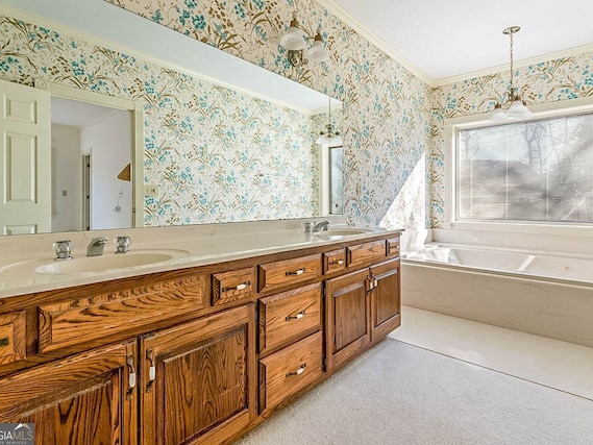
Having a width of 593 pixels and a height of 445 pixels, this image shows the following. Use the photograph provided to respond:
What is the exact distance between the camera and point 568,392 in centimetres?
172

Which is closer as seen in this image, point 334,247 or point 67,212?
point 67,212

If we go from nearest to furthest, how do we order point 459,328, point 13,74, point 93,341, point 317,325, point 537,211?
point 93,341 < point 13,74 < point 317,325 < point 459,328 < point 537,211

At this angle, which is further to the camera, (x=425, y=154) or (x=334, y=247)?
(x=425, y=154)

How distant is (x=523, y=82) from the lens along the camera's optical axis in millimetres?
3291

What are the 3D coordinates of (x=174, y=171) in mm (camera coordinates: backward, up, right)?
(-1619, 250, -594)

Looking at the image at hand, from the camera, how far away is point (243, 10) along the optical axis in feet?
6.10

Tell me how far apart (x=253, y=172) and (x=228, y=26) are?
0.80m

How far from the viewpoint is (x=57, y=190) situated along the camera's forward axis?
4.26 ft

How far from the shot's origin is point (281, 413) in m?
1.59

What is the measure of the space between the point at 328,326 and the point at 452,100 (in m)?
3.29

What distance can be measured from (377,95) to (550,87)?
1731 mm

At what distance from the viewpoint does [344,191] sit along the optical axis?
8.65ft

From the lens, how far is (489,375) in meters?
1.90

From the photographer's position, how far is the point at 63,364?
34.3 inches

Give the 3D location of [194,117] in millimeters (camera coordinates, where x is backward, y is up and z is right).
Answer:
(-1682, 535, -517)

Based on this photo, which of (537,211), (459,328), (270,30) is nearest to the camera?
(270,30)

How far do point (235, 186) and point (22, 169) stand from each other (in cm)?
93

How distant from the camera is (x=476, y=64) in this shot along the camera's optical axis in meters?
3.37

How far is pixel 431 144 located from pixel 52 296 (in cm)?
400

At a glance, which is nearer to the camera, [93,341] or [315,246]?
[93,341]

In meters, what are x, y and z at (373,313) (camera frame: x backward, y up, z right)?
(-2.07, -0.57, 0.49)

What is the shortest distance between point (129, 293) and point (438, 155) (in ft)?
12.5
